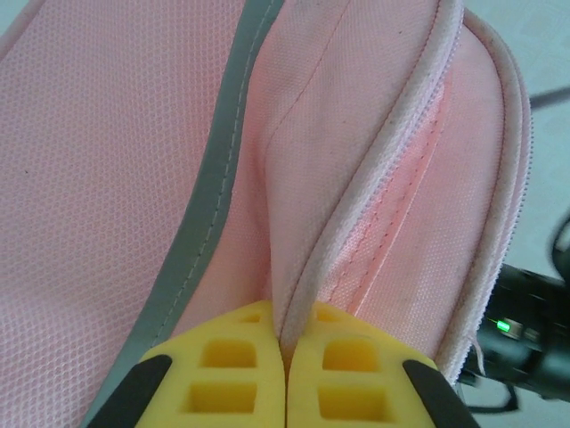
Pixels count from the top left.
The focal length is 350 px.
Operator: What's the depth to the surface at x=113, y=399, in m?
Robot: 0.053
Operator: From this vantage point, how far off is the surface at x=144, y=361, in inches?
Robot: 2.5
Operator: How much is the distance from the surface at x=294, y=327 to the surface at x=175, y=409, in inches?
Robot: 1.1
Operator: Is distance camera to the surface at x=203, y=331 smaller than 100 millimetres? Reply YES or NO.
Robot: YES.
